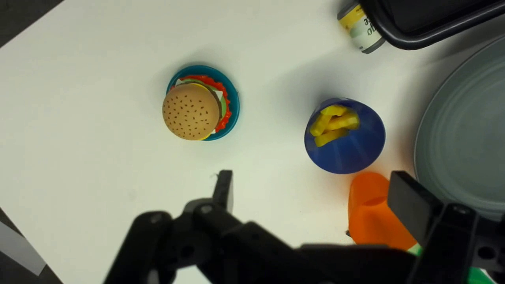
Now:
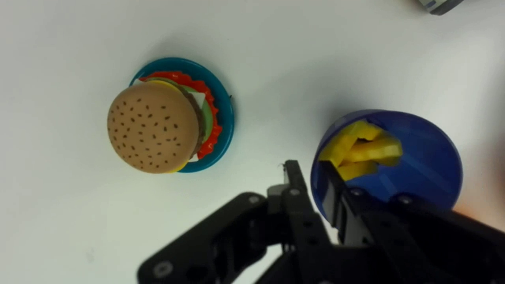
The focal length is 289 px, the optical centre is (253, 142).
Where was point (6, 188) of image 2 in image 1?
[71, 147]
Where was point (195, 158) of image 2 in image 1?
[214, 131]
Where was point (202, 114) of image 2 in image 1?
[221, 104]
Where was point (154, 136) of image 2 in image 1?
[193, 118]
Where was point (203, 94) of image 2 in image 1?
[221, 92]
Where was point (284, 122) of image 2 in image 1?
[271, 110]
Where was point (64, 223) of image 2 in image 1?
[114, 173]
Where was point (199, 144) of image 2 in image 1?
[218, 123]
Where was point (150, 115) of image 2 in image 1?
[192, 105]
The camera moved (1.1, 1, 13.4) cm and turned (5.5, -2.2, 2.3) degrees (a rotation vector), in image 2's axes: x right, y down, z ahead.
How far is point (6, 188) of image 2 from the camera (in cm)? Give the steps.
Match in image 1: (71, 147)
Lens distortion: small
Without the rotation = (71, 147) rotated by (-5.5, 2.2, -2.3) degrees = (86, 181)
Disparity in x = 86 - 6 = 80 px
Pixels from centre = 86 - 253 = -167 px
Depth = (focal length * move right - pixels from centre * move ahead) / disparity = (289 * 1.1 - (-167) * 13.4) / 80 = (317.9 - (-2237.8)) / 80 = 2555.7 / 80 = 31.9 cm
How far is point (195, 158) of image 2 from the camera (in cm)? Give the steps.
Match in image 1: (214, 131)
Lens distortion: small
Without the rotation = (214, 131) rotated by (-5.5, 2.2, -2.3) degrees = (225, 160)
Disparity in x = 225 - 195 = 30 px
Pixels from centre = 225 - 253 = -28 px
Depth = (focal length * move right - pixels from centre * move ahead) / disparity = (289 * 1.1 - (-28) * 13.4) / 30 = (317.9 - (-375.2)) / 30 = 693.1 / 30 = 23.1 cm
